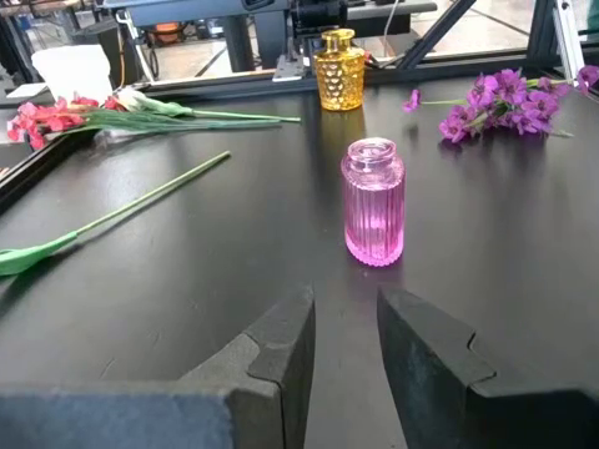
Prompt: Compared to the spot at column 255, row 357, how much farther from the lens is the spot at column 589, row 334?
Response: 157 mm.

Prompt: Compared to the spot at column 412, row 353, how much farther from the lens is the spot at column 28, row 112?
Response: 477 mm.

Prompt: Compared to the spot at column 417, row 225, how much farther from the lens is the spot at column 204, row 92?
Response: 386 mm.

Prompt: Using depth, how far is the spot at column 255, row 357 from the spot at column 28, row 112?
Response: 631 mm.

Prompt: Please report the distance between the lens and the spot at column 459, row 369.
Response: 61 mm.

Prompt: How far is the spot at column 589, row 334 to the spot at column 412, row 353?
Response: 207 mm.

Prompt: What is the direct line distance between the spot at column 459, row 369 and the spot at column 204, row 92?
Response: 728 mm.

